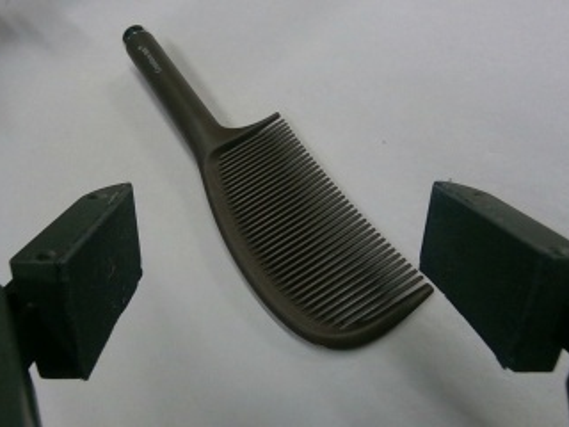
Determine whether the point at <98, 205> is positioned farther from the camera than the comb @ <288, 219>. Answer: nope
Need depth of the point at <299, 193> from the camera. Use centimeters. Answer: Looks like 16.8 centimeters.
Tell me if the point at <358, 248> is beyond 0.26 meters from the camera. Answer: nope
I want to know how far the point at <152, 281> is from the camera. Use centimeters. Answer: 16.5 centimeters, roughly.
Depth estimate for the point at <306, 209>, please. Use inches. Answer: Approximately 6.5 inches.
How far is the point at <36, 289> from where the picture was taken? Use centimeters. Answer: About 6.4 centimeters.
